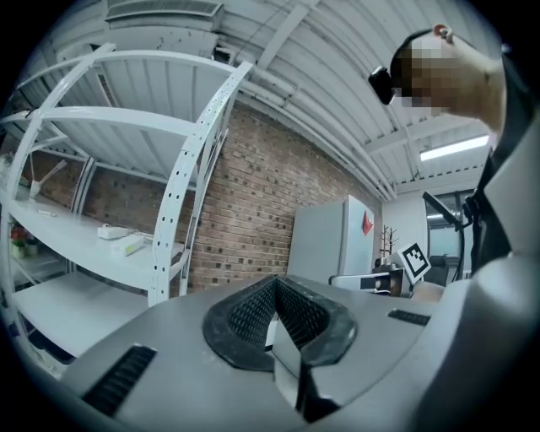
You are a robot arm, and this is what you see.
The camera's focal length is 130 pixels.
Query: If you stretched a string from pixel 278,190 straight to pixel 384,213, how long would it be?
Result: 343.3 cm or so.
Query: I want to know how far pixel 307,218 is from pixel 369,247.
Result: Estimated: 57.5 cm.
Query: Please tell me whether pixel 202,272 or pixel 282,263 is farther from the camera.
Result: Pixel 282,263 sits farther back.
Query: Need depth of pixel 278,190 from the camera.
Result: Maybe 124.9 cm.
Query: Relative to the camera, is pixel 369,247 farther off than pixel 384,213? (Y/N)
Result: N
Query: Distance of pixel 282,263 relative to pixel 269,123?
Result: Looks like 153.4 cm.
